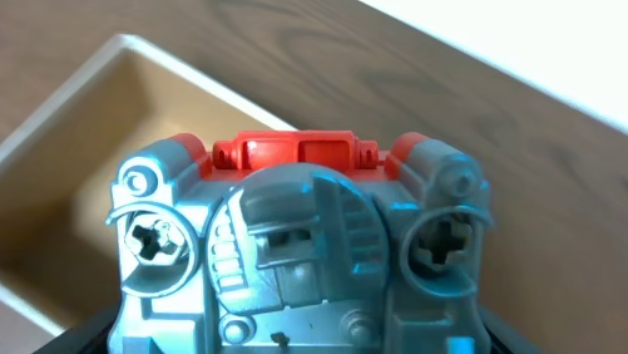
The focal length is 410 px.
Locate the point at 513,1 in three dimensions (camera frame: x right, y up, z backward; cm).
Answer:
(20.1, 17.7, -41.9)

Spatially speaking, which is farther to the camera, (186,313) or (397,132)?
(397,132)

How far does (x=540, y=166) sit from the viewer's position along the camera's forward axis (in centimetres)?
44.6

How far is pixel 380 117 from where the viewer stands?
0.434 metres

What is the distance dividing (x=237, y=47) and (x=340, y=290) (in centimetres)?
41.0

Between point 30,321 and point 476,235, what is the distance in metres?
0.346

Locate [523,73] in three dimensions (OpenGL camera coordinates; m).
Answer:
(0.242, 0.120, -0.482)

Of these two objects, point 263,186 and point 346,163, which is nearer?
point 263,186

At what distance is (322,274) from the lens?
68mm

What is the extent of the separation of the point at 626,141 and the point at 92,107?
1.835 ft

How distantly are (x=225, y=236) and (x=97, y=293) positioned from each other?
305 mm

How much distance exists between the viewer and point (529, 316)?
37.4 centimetres

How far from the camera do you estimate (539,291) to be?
1.266 feet

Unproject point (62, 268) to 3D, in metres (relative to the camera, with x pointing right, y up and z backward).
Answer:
(-0.203, -0.073, -0.316)

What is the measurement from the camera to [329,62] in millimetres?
451

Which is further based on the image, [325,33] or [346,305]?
[325,33]

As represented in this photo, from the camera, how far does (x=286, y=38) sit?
45.4cm

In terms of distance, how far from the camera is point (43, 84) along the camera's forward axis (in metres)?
0.378

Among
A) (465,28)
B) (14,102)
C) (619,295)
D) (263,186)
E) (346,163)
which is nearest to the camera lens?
(263,186)

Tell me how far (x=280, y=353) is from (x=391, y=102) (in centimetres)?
40.0

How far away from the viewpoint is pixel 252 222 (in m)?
0.065

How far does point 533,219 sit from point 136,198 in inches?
17.03

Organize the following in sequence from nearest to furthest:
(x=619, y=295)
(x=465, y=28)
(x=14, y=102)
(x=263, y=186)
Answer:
(x=263, y=186) → (x=14, y=102) → (x=619, y=295) → (x=465, y=28)
